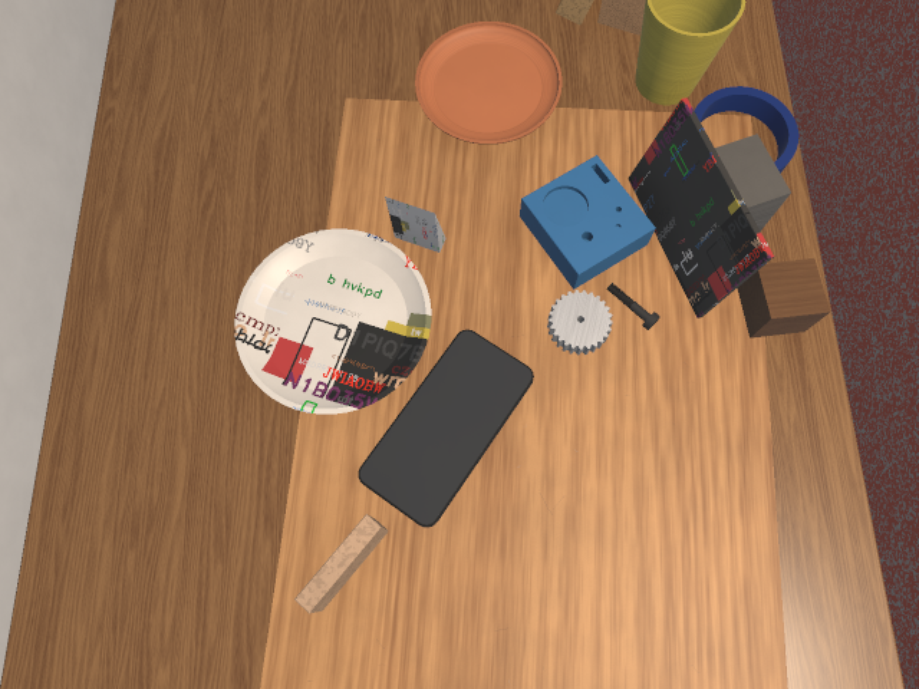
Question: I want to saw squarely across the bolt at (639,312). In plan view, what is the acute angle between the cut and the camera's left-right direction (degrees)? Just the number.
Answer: 41

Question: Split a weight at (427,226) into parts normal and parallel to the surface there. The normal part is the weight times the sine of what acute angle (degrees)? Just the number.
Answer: 0

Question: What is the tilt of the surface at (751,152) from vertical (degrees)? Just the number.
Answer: 90

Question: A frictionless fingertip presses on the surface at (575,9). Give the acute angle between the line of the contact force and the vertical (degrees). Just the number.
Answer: 90

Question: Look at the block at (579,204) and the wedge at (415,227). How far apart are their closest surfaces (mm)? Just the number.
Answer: 68

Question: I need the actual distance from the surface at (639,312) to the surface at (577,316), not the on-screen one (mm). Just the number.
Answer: 52

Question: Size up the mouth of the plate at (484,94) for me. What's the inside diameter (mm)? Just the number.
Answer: 130

